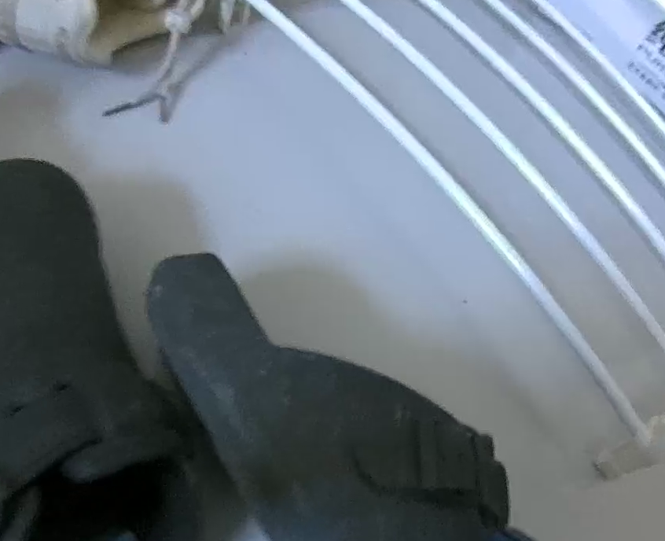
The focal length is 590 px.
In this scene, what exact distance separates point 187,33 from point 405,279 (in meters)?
0.26

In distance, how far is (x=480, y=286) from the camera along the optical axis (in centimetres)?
38.0

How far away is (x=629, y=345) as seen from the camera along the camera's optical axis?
0.39 m

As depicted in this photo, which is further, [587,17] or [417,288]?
[587,17]

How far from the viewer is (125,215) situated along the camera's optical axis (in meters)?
0.35

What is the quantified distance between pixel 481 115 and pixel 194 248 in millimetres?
249

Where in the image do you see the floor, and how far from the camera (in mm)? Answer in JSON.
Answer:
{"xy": [318, 183], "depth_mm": 388}

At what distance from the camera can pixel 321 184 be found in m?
0.39

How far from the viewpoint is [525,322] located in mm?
377

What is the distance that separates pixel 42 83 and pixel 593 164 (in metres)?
0.43

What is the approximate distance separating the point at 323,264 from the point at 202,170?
0.334ft

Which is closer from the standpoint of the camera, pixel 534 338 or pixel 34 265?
pixel 34 265

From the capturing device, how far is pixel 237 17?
435 millimetres

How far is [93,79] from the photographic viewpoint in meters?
0.39

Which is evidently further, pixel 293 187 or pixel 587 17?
pixel 587 17

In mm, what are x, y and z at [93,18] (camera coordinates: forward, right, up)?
(343, -154, 177)

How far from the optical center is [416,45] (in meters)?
0.48

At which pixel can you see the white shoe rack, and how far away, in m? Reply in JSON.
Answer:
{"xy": [554, 81], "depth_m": 0.513}

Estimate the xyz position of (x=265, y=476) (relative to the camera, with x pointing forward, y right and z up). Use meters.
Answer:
(0.213, -0.026, -0.078)
